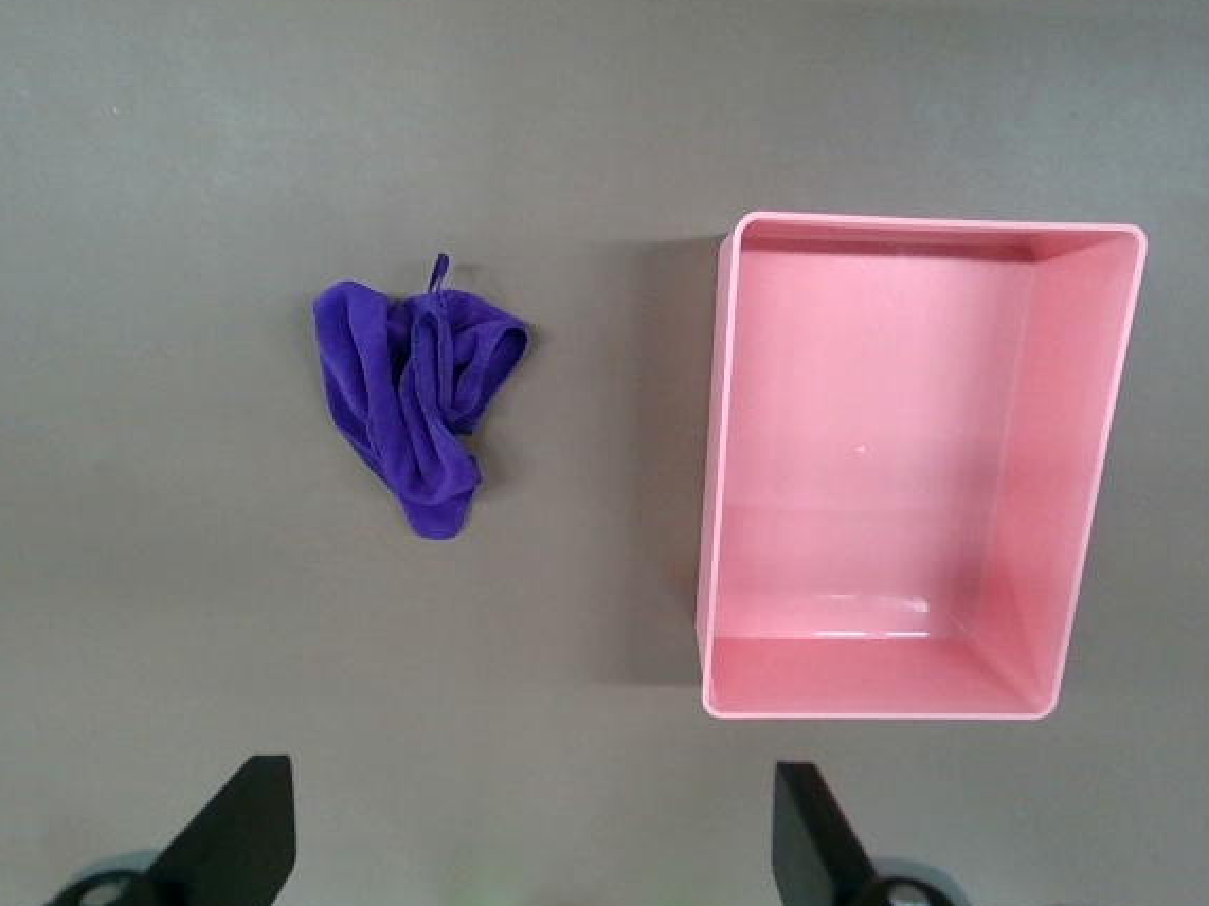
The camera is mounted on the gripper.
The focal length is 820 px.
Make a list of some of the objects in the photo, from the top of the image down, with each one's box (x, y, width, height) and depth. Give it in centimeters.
- pink plastic bin: [697, 212, 448, 506], 59.1 cm
- purple cloth: [313, 254, 214, 286], 54.0 cm

